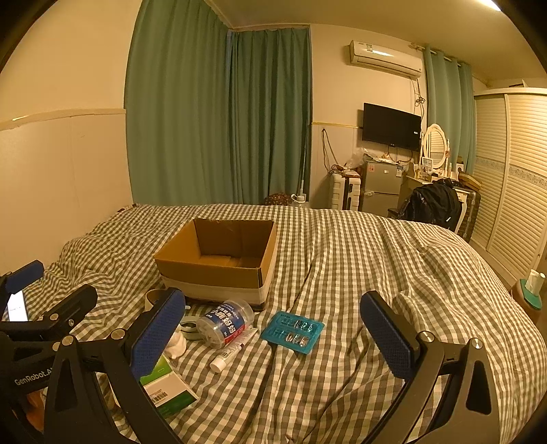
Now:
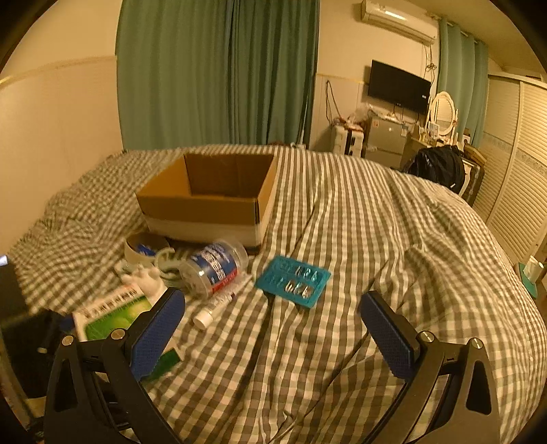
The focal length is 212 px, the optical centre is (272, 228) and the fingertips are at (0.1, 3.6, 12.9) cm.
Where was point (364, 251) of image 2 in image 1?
[354, 303]
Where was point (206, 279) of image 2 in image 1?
[220, 332]
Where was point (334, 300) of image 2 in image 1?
[327, 346]
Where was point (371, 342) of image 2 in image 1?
[357, 378]
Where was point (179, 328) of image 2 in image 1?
[198, 371]
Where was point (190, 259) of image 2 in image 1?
[205, 316]
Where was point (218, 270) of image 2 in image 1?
[229, 325]
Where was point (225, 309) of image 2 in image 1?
[236, 356]
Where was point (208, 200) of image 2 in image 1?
[218, 267]
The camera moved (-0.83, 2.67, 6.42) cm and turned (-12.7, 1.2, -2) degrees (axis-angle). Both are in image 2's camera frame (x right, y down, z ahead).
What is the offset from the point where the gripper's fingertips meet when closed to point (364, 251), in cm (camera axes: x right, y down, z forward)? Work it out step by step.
Match in image 1: (354, 303)
Lens distortion: too large to triangulate
Depth ≈ 33.3 cm
Right of the camera ≈ 15.5 cm
Down from the camera ≈ 3.9 cm
Offset = (right, down, depth) − fingertips = (15.5, 3.9, 33.3) − (0.1, 3.6, 12.9) = (15.4, 0.3, 20.4) cm
Would the fingertips close on that exact spot? no
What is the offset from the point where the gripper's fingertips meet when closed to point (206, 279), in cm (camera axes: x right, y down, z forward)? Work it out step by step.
Match in image 1: (220, 332)
Lens distortion: too large to triangulate
Depth ≈ 25.8 cm
Right of the camera ≈ -8.5 cm
Down from the camera ≈ 6.5 cm
Offset = (right, down, depth) − fingertips = (-8.5, 6.5, 25.8) − (0.1, 3.6, 12.9) = (-8.6, 2.9, 12.9) cm
Would the fingertips close on that exact spot? no
